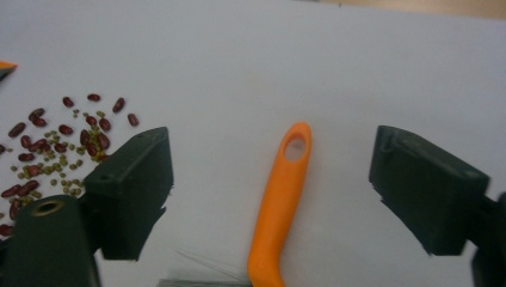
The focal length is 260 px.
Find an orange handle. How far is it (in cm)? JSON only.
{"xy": [285, 183], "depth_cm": 17.4}
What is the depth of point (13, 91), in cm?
29.1
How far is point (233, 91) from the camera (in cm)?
24.3
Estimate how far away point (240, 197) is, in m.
0.190
